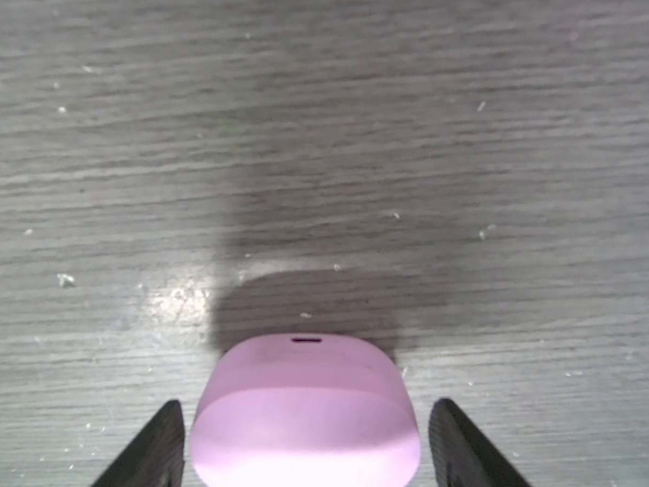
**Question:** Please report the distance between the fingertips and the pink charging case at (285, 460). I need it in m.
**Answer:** 0.012 m

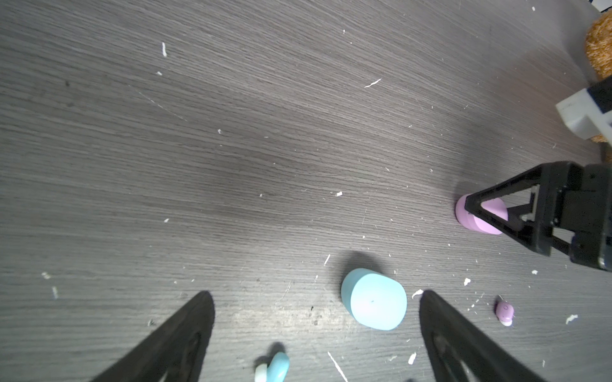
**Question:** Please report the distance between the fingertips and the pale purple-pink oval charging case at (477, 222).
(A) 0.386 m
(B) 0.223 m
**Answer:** B

